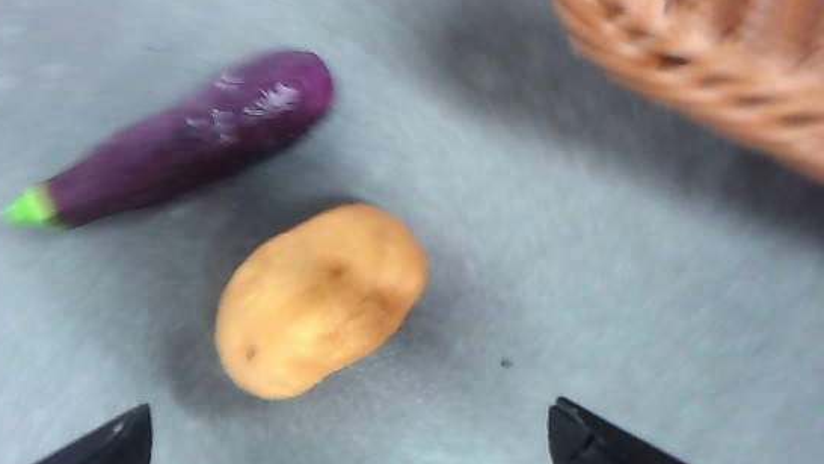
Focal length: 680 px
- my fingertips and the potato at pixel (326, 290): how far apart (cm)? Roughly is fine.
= 13
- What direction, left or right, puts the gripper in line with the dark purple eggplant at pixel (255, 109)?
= left
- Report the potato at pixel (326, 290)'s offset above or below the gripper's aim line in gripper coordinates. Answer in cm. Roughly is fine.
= down: 2
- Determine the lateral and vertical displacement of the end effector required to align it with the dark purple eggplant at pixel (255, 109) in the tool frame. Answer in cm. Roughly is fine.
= left: 4 and up: 4
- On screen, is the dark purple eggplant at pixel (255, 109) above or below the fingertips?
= above
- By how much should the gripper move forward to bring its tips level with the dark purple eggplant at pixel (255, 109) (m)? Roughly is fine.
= 0.20
